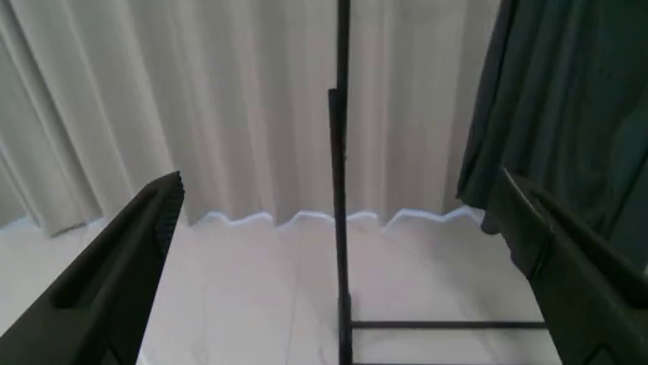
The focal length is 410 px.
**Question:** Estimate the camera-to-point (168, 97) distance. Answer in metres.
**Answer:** The depth is 1.4 meters.

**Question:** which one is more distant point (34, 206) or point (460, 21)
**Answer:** Point (34, 206), by depth.

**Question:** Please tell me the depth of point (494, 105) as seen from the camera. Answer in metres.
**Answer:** 0.9 meters or so.

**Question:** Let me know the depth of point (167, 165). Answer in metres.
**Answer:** Around 1.5 meters.

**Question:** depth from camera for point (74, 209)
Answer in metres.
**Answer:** 1.6 meters or so.

